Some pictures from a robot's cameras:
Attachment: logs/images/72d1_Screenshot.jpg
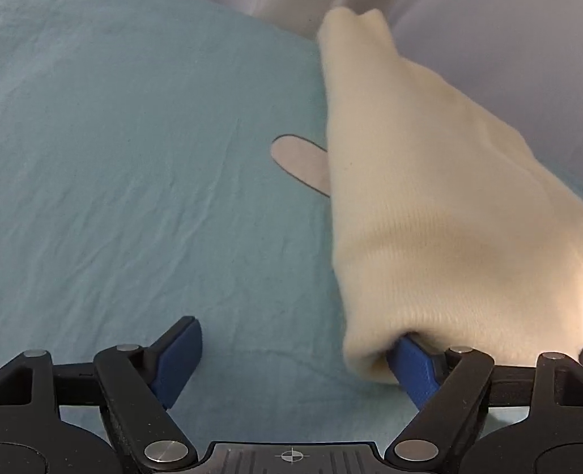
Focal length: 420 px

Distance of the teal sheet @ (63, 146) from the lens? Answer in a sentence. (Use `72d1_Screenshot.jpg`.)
The range from the camera to the teal sheet @ (63, 146) is 7.6 inches.

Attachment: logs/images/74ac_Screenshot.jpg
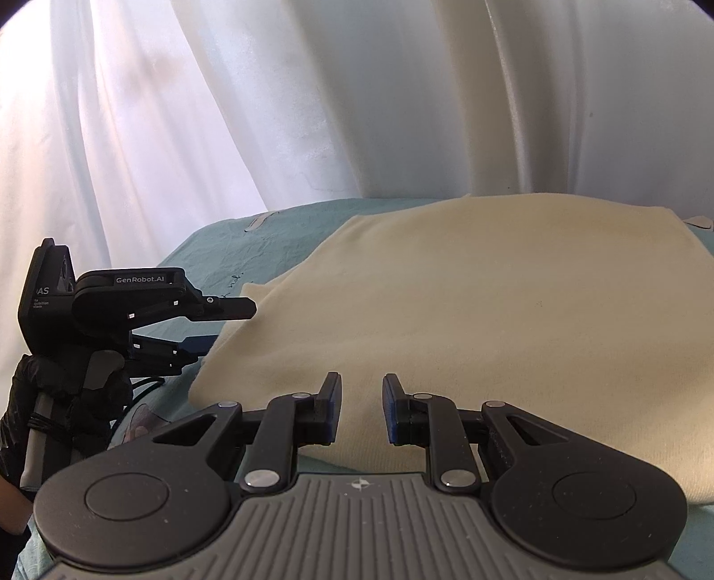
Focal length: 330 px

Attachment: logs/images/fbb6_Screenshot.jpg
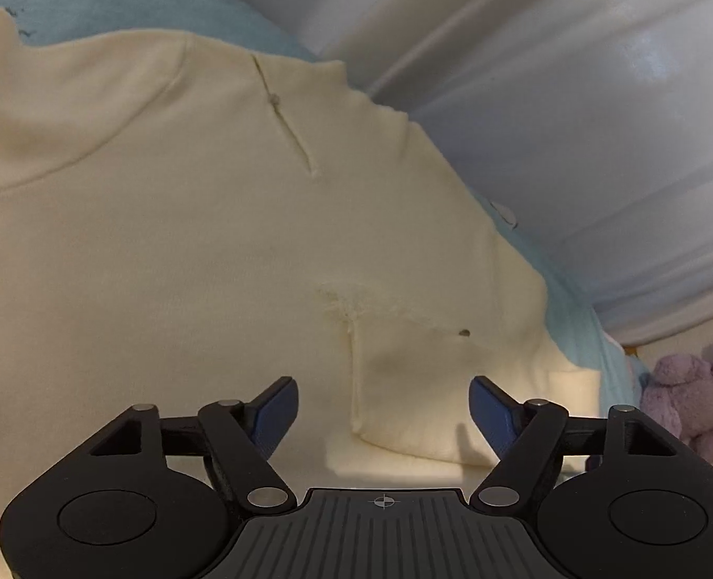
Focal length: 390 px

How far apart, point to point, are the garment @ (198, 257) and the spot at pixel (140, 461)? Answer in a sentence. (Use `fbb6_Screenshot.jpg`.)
The distance separating the garment @ (198, 257) and the spot at pixel (140, 461) is roughly 4.4 inches.

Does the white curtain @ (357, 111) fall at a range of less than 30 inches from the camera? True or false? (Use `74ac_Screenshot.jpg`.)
True.

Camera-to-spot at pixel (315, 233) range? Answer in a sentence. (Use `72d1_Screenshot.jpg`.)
Along the camera's viewing axis, the spot at pixel (315, 233) is 8.5 inches out.

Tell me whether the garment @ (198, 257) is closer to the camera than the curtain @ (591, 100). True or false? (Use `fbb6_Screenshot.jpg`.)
True.

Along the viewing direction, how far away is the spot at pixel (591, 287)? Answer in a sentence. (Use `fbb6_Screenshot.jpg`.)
The spot at pixel (591, 287) appears at a camera distance of 24.8 inches.

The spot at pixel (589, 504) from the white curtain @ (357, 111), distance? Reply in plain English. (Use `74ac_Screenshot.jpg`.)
Straight-line distance, the spot at pixel (589, 504) to the white curtain @ (357, 111): 17.9 inches.

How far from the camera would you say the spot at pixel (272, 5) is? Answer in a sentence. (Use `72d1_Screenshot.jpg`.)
The camera is separated from the spot at pixel (272, 5) by 14.2 inches.

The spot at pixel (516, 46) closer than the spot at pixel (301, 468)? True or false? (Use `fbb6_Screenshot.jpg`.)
False.

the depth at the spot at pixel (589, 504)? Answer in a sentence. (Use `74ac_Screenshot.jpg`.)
Measured from the camera, the spot at pixel (589, 504) is 1.6 inches away.

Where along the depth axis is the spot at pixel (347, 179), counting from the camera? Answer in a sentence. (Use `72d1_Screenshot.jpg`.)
From the lens, the spot at pixel (347, 179) is about 8.0 inches away.

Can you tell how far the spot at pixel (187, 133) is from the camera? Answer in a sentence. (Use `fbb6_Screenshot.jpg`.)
The z-distance from the camera to the spot at pixel (187, 133) is 7.3 inches.

